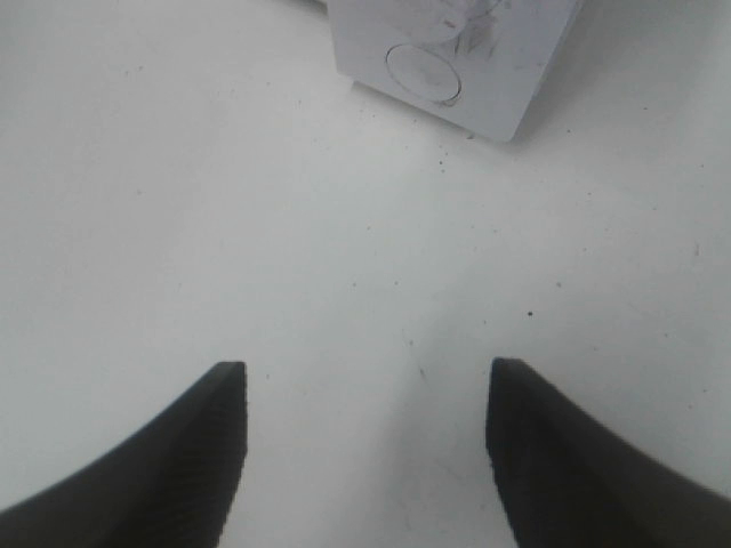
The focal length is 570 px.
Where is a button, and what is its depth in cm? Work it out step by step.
Location: (423, 73)
Opposite edges: (387, 52), (457, 94)
Size in pixels = √((457 − 387)² + (94 − 52)²) = 82 px
Physical size ≈ 3.4 cm
Distance = focal length × physical size ÷ size in pixels = 570 × 3.4 ÷ 82 = 23.6 cm
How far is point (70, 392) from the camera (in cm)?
25.5
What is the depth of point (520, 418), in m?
0.100
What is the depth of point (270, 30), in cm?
30.4
